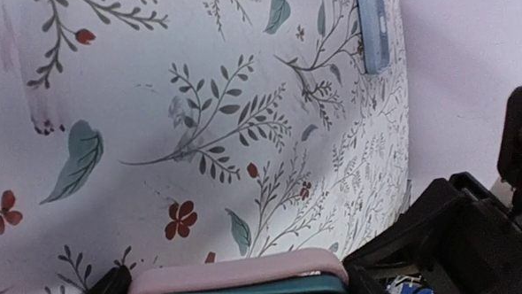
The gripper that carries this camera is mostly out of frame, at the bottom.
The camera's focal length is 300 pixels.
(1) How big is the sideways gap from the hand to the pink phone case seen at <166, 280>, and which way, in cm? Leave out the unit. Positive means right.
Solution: -2.1
